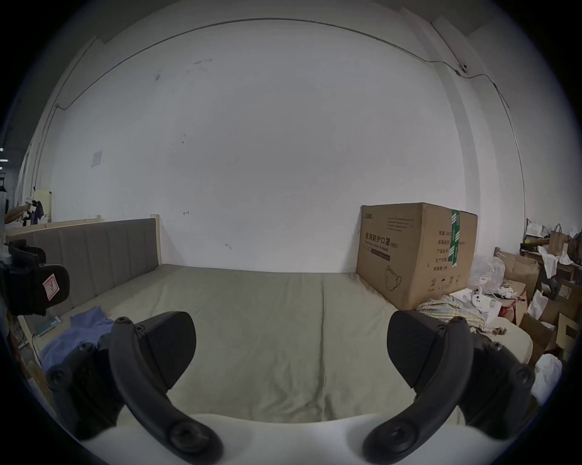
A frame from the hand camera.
Input: Where along the depth axis is the spot at (265, 256), counting from the camera? Roughly is fine.
Output: about 115 cm
Input: How far off is the spot at (264, 186) from whoever took this picture? Roughly is fine.
Output: about 110 cm
Input: the depth at the spot at (160, 270)? Roughly is fine.
Output: about 94 cm
Input: Checking: how far is the spot at (187, 169) from my camera right now? Roughly is fine.
Output: about 105 cm
Input: The spot at (265, 256) from the spot at (226, 195), distance? Roughly is fine.
Output: about 49 cm
